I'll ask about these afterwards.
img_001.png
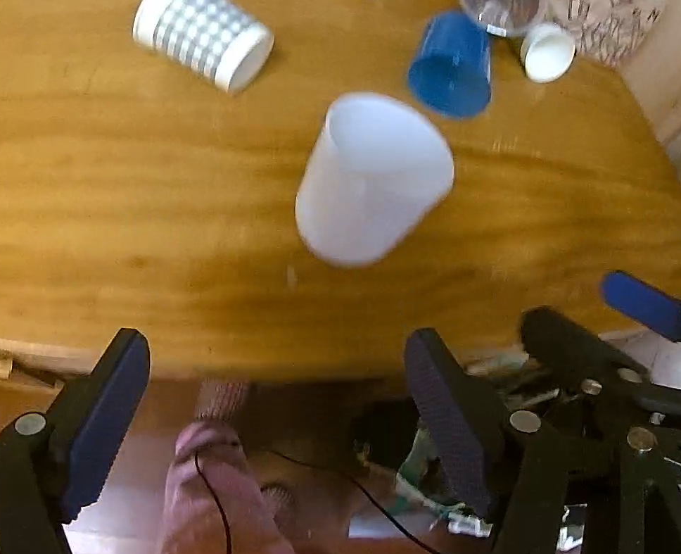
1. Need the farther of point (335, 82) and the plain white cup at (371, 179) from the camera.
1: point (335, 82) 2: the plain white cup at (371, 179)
1
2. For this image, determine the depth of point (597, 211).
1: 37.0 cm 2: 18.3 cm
1
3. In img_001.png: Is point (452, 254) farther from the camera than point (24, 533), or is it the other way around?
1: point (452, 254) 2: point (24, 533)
1
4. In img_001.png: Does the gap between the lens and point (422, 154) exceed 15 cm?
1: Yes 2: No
1
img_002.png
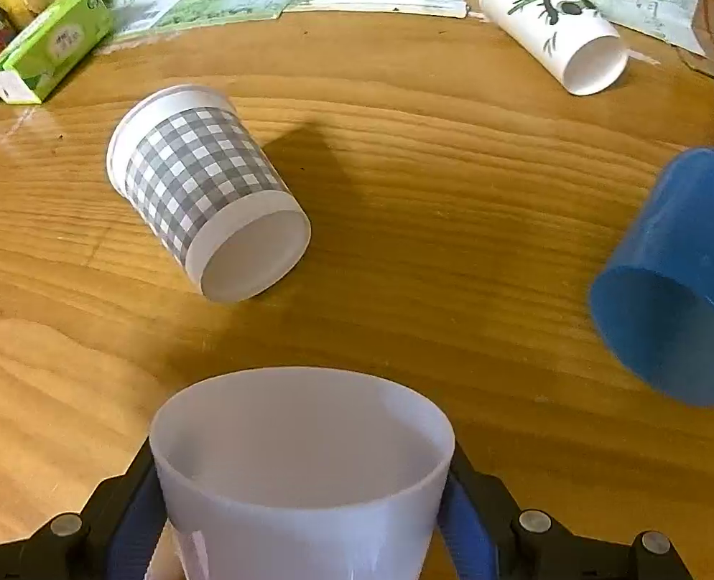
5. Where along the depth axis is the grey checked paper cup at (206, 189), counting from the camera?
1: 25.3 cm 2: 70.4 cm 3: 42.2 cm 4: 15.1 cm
4
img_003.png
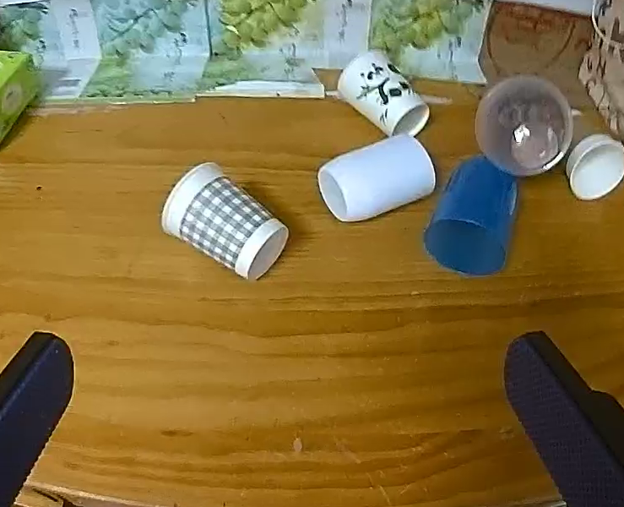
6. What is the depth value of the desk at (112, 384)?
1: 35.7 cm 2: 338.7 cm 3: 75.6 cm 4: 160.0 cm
1
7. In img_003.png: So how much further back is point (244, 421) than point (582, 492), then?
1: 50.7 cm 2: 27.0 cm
2
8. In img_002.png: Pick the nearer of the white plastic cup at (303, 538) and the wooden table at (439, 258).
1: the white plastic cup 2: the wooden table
1
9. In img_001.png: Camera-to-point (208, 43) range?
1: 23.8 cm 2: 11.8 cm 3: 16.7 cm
1
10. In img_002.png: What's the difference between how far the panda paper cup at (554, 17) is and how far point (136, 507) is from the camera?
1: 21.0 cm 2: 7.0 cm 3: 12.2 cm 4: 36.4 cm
3
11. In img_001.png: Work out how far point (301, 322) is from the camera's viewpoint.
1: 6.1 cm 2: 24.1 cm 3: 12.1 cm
2
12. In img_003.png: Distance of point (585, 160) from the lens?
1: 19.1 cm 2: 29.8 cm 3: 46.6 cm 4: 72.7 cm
3
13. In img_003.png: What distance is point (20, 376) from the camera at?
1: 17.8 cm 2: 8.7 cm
2
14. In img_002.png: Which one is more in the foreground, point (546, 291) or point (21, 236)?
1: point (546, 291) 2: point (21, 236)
1
